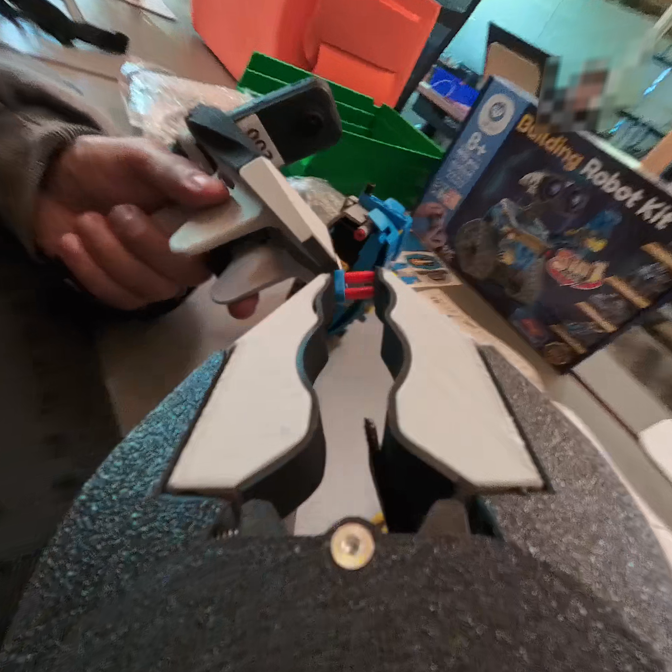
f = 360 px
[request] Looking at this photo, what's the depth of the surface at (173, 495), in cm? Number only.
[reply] 6.6
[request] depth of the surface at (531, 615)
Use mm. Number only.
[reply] 46
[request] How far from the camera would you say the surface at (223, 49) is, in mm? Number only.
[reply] 664
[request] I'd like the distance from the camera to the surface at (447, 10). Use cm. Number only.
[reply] 101.9
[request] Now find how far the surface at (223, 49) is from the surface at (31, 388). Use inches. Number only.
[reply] 29.4
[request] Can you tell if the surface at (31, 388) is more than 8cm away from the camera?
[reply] Yes
